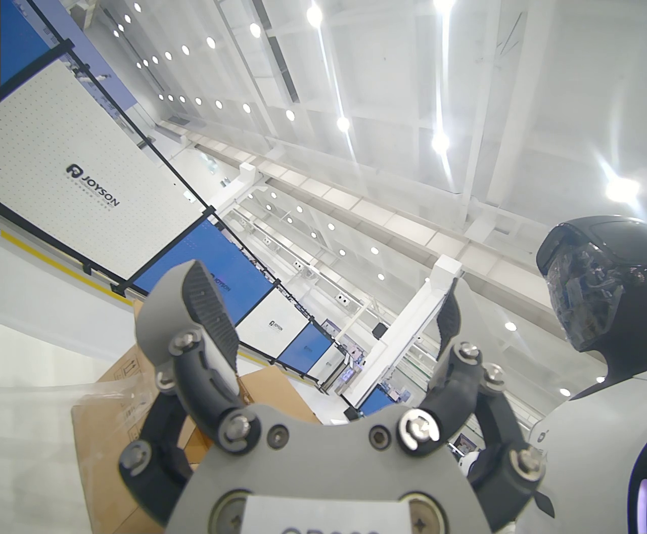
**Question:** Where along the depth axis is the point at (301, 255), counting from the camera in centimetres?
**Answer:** 1166cm

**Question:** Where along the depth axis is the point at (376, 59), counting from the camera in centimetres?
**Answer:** 677cm

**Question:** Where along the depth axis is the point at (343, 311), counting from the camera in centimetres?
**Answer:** 1035cm

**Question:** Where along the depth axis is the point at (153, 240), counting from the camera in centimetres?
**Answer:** 224cm

